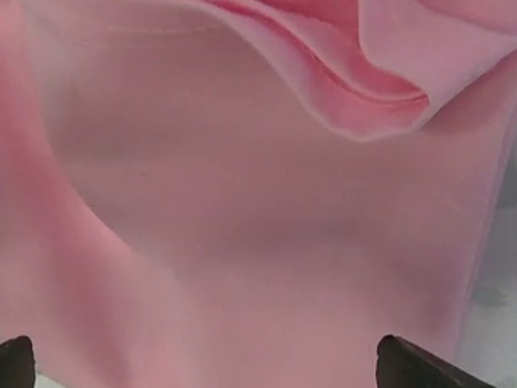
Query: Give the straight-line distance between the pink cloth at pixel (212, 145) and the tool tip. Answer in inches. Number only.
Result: 2.3
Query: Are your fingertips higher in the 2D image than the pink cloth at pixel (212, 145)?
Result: no
